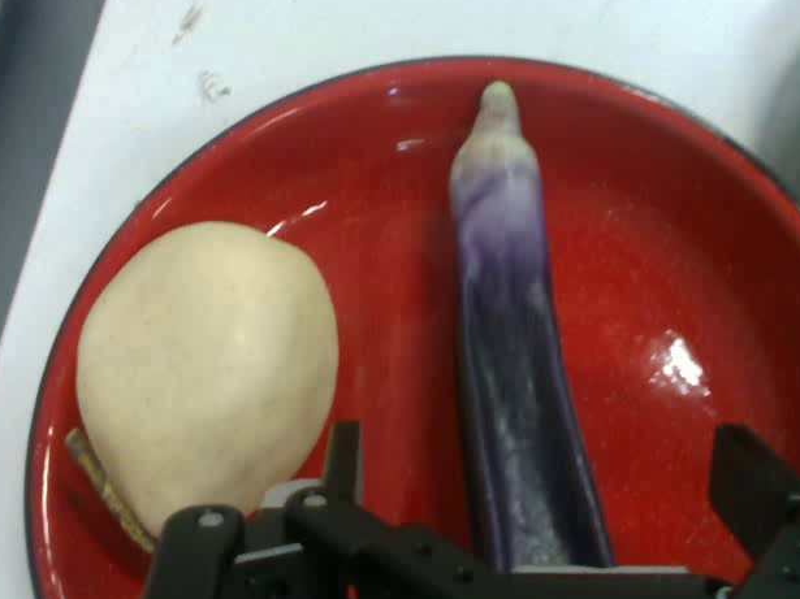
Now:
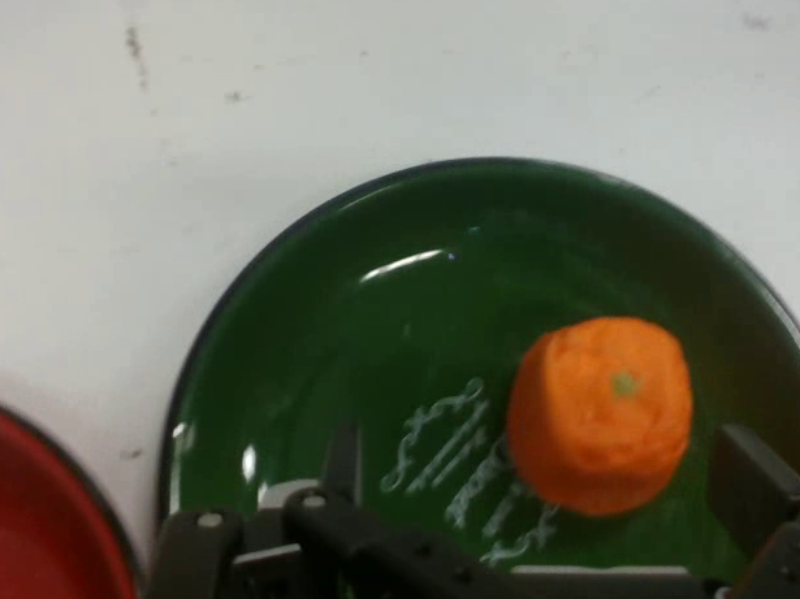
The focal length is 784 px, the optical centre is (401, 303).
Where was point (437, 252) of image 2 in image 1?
out of view
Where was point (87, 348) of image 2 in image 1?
[638, 63]
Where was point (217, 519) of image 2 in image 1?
on the gripper
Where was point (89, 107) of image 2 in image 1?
out of view
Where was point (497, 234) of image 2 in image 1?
out of view
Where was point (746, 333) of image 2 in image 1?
out of view
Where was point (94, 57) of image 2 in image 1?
out of view
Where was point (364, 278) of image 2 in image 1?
out of view
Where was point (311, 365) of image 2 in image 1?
out of view
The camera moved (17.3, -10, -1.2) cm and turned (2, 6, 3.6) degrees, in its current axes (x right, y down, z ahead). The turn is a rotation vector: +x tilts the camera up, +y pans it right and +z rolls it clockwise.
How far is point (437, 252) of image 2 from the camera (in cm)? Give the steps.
Match in image 1: out of view, so can't triangulate
Depth by eye ~ 30.5 cm
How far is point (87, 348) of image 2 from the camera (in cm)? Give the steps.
Match in image 1: (638, 63)
Lens distortion: small
Without the rotation = (638, 63) rotated by (-2, -6, -3.6) degrees = (535, 87)
Parallax in x = 535 - 87 = 448 px
Pixels from centre = 535 - 401 = 134 px
Depth = (focal length * move right - pixels from centre * move ahead) / parallax = (784 * 17.3 - 134 * (-1.2)) / 448 = (13563.2 - (-160.8)) / 448 = 13724 / 448 = 30.6 cm
